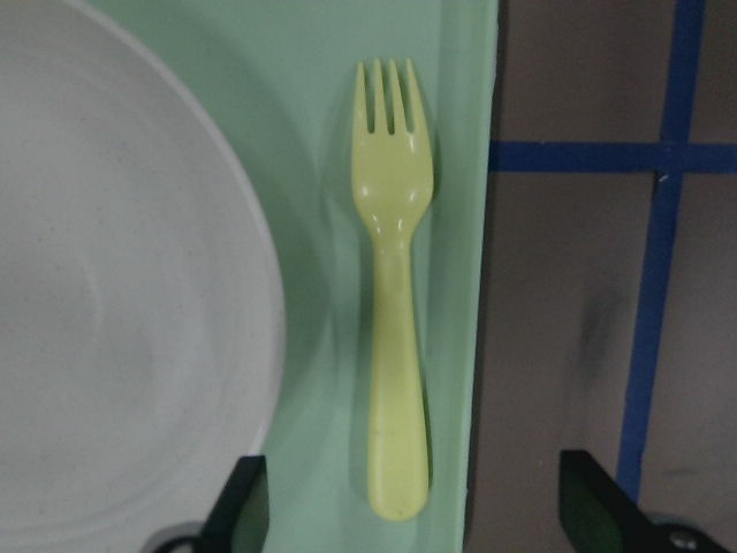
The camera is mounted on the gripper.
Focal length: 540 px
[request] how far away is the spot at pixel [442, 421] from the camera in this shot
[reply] Approx. 19.3 centimeters
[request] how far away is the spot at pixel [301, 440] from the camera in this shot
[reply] Approx. 19.3 centimeters
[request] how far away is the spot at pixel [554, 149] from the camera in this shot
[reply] Approx. 18.0 centimeters
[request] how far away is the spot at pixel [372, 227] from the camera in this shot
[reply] Approx. 17.4 centimeters
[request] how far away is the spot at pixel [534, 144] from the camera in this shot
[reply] Approx. 18.0 centimeters
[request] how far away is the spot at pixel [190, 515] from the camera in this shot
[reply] Approx. 19.3 centimeters
